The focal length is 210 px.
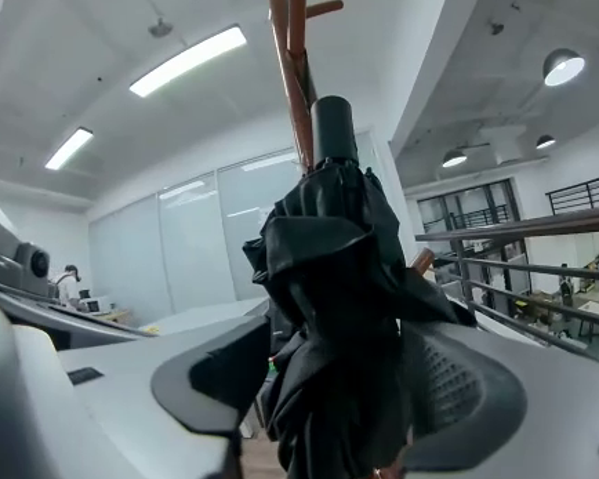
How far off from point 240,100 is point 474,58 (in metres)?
3.832

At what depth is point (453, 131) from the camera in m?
4.059

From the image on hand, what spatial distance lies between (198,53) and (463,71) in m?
4.028

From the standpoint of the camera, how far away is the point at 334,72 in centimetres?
247.3

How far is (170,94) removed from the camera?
7.554 ft

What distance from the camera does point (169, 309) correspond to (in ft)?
10.418

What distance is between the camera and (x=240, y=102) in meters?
2.667

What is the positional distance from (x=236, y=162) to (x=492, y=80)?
16.331ft

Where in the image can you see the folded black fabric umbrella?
(338,330)

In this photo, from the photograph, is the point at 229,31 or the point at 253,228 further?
the point at 253,228

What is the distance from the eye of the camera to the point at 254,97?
8.577ft

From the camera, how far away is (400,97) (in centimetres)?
170.0

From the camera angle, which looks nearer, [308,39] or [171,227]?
[308,39]

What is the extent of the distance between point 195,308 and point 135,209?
213.7cm

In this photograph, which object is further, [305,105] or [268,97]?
[268,97]

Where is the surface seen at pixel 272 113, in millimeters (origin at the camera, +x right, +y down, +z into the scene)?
(-448, -1865, 2806)

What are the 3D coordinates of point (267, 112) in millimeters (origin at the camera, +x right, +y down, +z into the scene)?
(-538, -1900, 2822)

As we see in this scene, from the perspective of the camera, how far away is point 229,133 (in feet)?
9.690
